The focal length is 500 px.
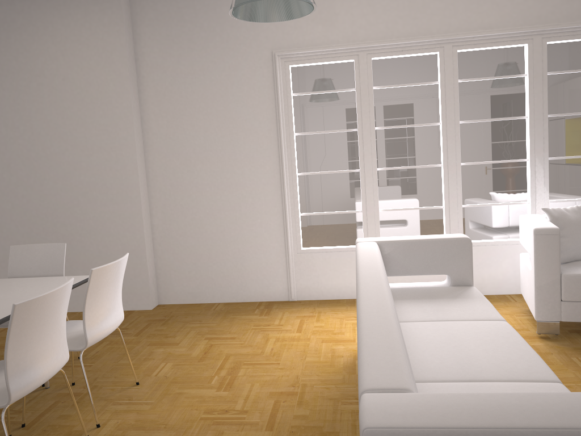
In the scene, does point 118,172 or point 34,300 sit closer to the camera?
point 34,300

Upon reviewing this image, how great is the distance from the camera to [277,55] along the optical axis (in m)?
4.93

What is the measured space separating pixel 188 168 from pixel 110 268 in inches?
90.7

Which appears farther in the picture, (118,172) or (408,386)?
(118,172)

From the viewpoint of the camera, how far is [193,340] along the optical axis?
4244 mm

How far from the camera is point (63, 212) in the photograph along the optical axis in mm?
5222

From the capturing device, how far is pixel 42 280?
3616 millimetres

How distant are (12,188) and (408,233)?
13.5 feet

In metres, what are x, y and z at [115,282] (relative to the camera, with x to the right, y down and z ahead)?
(-1.10, 0.47, 3.16)

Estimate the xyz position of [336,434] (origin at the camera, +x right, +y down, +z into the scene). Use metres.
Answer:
(0.24, 1.21, 2.68)

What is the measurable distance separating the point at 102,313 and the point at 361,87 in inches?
125

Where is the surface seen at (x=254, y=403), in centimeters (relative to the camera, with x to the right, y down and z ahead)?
(-22, 120, 308)

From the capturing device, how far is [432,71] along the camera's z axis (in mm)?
4837

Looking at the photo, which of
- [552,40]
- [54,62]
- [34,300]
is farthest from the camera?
[54,62]

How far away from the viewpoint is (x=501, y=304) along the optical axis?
4655 millimetres

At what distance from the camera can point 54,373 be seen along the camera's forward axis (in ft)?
8.34

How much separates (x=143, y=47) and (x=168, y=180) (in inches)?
53.8

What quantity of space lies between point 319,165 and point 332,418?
9.03 feet

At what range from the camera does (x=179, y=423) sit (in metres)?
2.90

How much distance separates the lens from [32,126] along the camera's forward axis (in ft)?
16.9

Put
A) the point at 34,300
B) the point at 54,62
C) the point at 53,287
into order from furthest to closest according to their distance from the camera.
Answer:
1. the point at 54,62
2. the point at 53,287
3. the point at 34,300

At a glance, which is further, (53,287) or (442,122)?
(442,122)

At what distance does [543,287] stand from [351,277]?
1.86 metres
